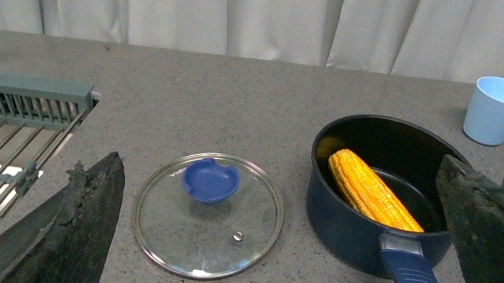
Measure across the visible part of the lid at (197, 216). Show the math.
True size ≈ 16.4 cm
Endpoints: (133, 216), (283, 216)
Size in the image = 283 − 133 = 150 px
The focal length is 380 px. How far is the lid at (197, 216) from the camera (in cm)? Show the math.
Depth = focal length × true size ÷ size in the image = 380 × 16.4 ÷ 150 = 41.5 cm
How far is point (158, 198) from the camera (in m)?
0.433
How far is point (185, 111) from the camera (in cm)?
58.1
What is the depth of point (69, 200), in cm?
7.7
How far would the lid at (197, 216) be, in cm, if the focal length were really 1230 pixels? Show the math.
Depth = focal length × true size ÷ size in the image = 1230 × 16.4 ÷ 150 = 134.5 cm
